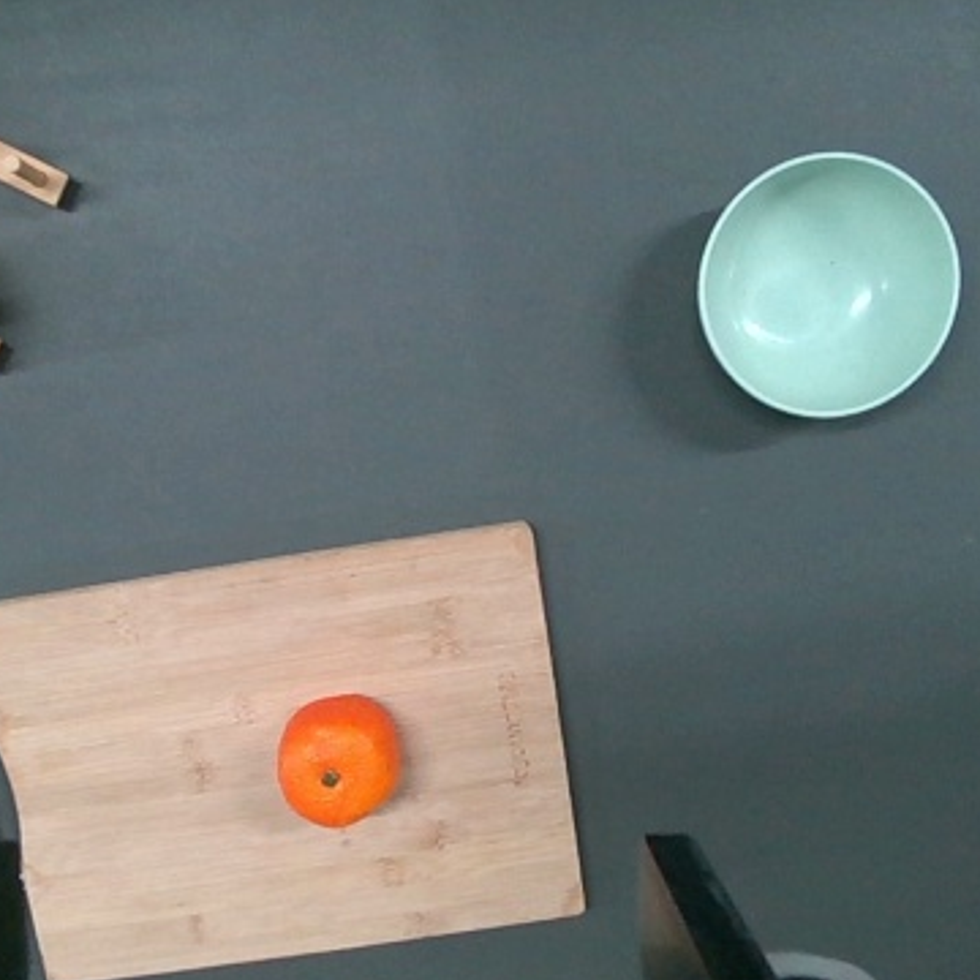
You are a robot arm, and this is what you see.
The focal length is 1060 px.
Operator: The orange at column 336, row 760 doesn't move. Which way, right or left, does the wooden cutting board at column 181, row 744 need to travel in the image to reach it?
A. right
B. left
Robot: A
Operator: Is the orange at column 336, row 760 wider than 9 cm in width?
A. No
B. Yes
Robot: A
